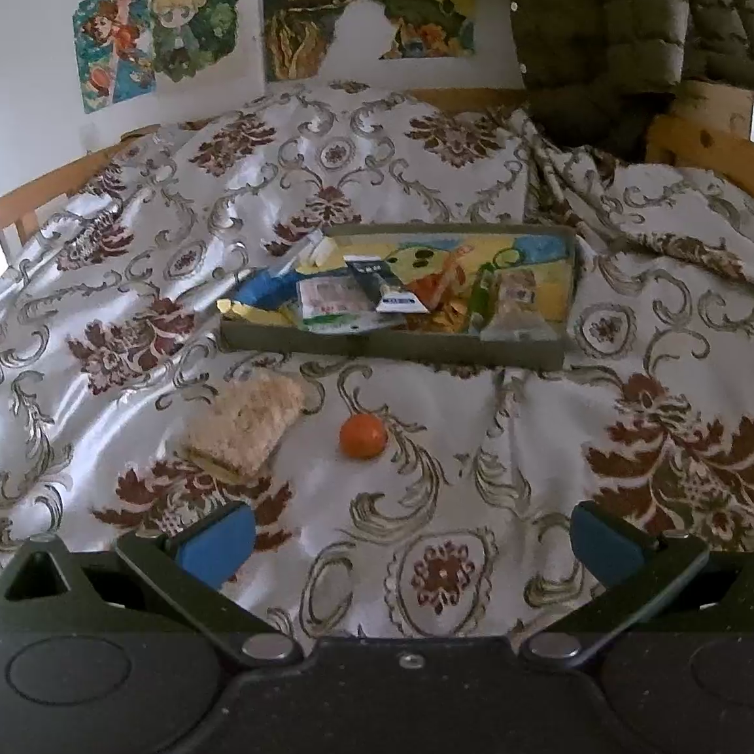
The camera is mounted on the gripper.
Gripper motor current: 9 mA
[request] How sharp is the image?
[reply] somewhat soft and grainy
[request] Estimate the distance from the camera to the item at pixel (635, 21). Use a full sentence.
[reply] The depth of the item at pixel (635, 21) is 21.4 in.
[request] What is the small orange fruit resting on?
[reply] the patterned bedspread
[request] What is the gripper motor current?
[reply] 9 mA
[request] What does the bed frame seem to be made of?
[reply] It seems to be made of wood.
